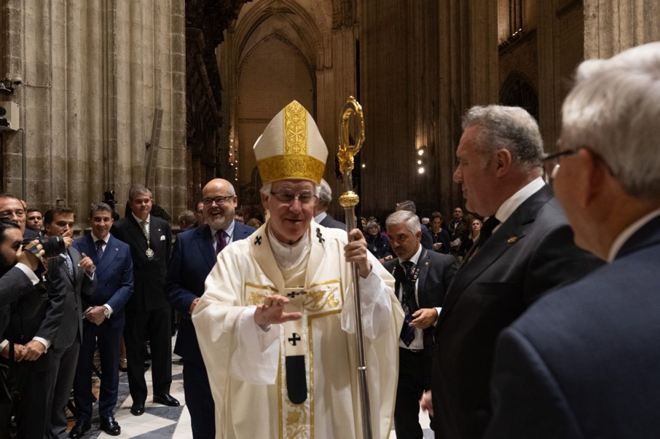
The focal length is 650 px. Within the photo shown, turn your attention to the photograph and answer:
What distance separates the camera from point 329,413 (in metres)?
2.88

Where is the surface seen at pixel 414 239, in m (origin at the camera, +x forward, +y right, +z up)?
(4.32, 0.56, -0.13)

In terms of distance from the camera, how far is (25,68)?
24.9 feet

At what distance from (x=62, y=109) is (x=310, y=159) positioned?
606 cm

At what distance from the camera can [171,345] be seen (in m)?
6.35

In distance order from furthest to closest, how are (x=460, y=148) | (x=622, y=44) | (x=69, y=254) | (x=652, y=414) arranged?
(x=622, y=44) > (x=69, y=254) > (x=460, y=148) > (x=652, y=414)

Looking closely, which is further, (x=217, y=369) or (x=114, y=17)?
(x=114, y=17)

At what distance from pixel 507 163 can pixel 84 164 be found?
745 centimetres

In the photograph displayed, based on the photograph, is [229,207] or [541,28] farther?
[541,28]

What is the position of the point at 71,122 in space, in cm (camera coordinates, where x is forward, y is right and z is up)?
(825, -328, 123)

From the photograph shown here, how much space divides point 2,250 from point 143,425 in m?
2.37

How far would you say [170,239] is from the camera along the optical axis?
661 cm

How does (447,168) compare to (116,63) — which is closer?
(116,63)

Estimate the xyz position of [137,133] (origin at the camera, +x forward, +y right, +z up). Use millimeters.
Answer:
(9164, -2716, 1210)

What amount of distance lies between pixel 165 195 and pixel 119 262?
4.14 metres

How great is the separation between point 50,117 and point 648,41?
687cm

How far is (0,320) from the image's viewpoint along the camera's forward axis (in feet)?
12.1

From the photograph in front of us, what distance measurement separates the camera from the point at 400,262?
432cm

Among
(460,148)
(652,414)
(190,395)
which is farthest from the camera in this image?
(190,395)

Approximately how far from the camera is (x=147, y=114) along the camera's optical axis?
30.9ft

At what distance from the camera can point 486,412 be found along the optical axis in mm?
1838

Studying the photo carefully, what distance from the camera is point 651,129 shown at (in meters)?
0.93

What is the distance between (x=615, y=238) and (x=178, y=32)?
986cm
